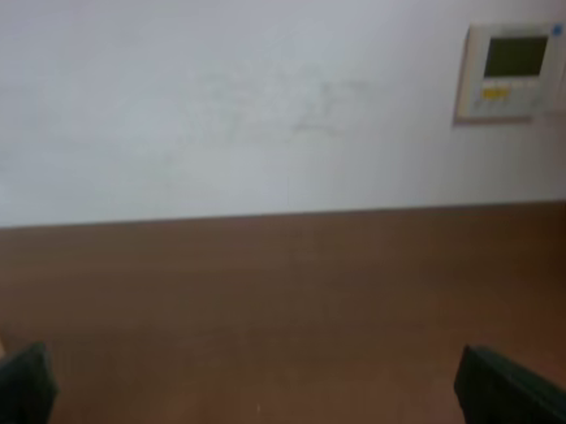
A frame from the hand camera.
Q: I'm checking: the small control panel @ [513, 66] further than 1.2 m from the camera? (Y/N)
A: N.
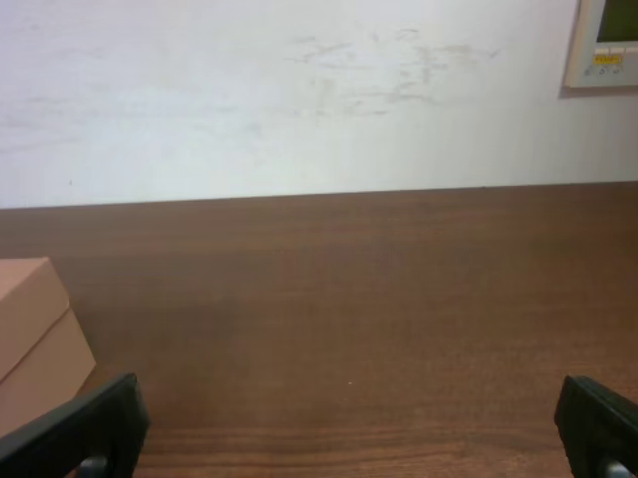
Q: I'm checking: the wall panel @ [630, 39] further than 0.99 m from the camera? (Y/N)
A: N.
